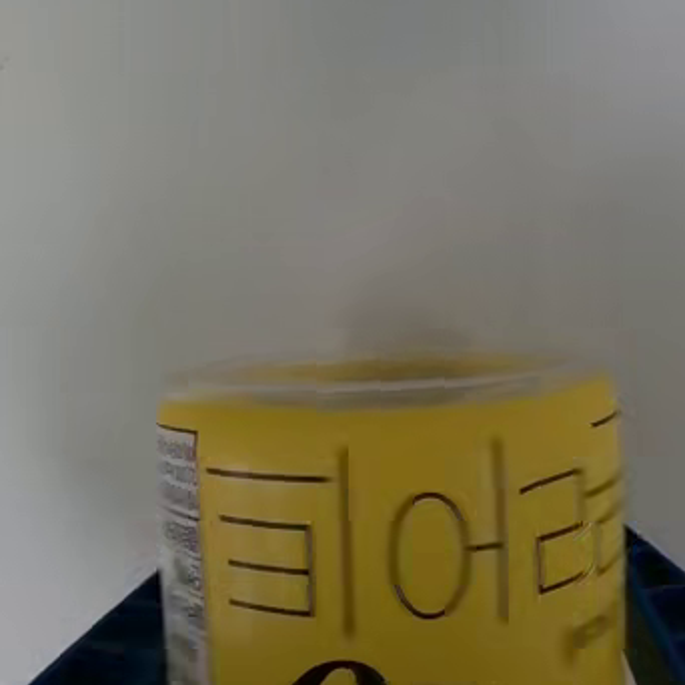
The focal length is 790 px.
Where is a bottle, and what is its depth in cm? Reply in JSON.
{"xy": [397, 659], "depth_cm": 8.3}
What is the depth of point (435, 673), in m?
0.083
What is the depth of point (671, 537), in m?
0.141
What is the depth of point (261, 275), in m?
0.148
